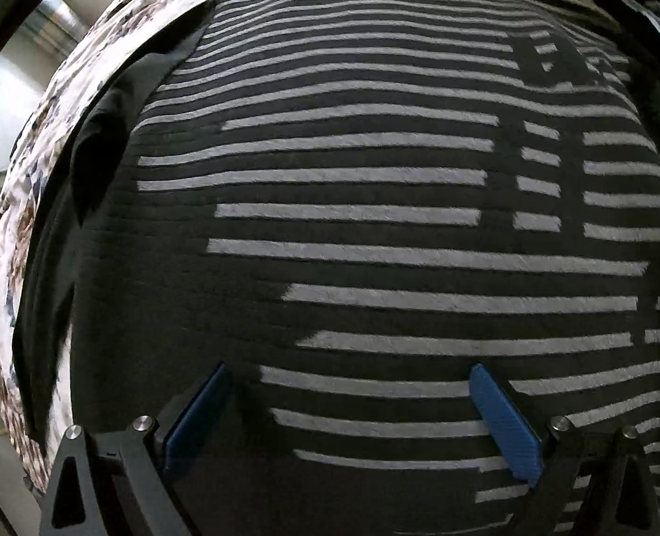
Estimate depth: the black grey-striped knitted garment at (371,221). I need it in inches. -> About 4.8 inches.
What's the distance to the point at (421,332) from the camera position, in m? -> I'd say 0.109 meters.
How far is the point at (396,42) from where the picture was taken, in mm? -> Maybe 144 millimeters.
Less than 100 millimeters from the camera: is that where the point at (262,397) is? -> no
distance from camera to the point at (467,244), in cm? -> Its depth is about 11.1 centimeters.
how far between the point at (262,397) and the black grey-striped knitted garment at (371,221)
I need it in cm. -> Roughly 9.2 centimeters.
